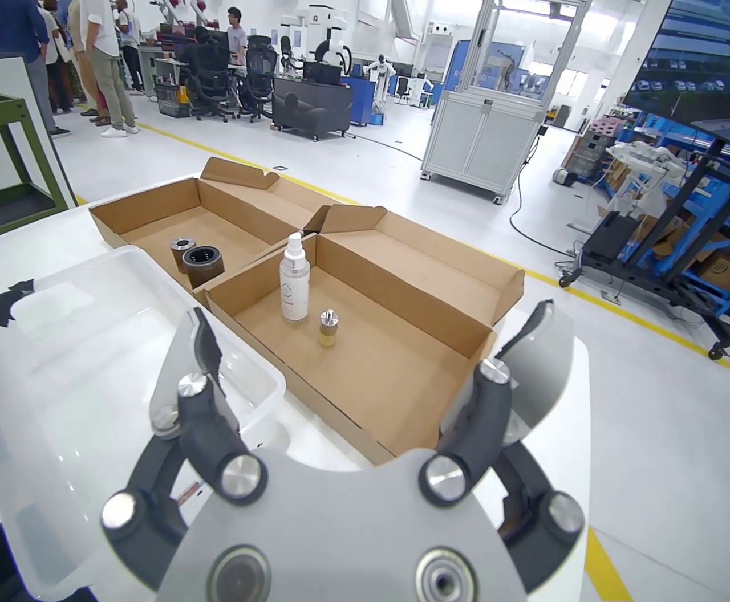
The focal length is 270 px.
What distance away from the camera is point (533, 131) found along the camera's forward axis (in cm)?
200.3

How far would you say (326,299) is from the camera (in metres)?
0.451

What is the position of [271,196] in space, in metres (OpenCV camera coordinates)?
(-0.207, -0.232, 0.676)

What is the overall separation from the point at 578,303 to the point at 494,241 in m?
0.657

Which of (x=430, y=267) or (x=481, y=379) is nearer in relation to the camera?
(x=481, y=379)

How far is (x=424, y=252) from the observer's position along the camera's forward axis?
588 millimetres

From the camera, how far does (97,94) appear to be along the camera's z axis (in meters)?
2.612

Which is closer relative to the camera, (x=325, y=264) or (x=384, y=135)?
(x=325, y=264)

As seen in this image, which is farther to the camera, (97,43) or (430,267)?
(97,43)

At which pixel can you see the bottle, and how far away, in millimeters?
[295, 281], 360 millimeters

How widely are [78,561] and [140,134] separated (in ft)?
12.538

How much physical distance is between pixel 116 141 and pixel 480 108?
134.56 inches

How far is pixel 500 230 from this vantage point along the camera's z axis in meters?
2.032

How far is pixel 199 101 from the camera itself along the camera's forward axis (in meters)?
3.614

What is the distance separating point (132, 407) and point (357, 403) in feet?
0.832

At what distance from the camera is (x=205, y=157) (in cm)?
247.0

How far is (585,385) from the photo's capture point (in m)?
0.385

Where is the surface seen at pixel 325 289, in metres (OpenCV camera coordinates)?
(-0.051, 0.000, 0.468)
